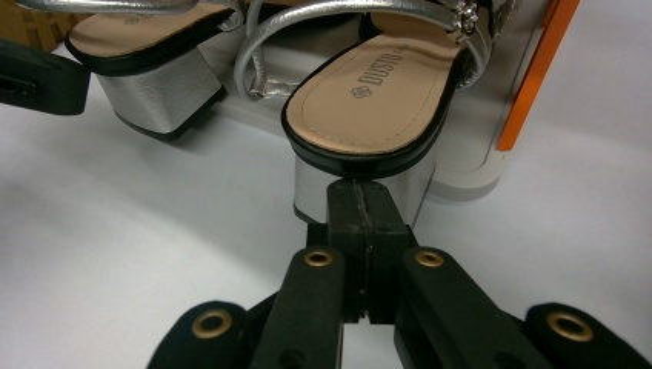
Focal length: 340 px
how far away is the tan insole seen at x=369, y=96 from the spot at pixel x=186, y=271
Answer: 0.127 metres
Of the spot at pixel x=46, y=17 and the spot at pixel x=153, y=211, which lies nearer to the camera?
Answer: the spot at pixel x=153, y=211
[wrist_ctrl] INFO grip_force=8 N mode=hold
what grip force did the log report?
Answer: 8 N
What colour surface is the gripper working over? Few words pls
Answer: a white surface
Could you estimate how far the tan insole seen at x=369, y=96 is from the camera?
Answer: 0.100 metres
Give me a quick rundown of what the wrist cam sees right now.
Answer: A pair of silver strappy block-heel sandals with tan insoles sits on a white surface, next to a pale grey piece with an orange edge. The black gripper jaws are in the foreground, with their tips right by the heel of one sandal. Another dark, blunt-ended object pokes in from the left by the other sandal.
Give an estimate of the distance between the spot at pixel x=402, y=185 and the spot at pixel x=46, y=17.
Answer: 0.336 metres
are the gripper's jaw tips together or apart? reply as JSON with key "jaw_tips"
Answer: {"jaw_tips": "together"}
